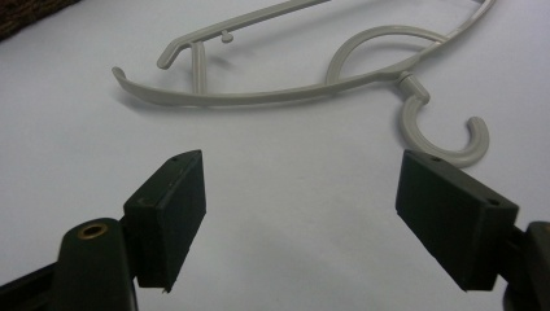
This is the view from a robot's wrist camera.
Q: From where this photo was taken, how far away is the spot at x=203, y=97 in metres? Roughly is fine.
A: 0.22m
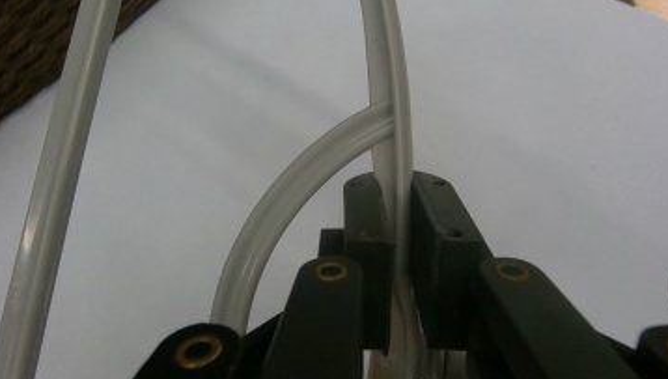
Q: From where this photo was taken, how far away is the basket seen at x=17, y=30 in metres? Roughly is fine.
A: 0.28m
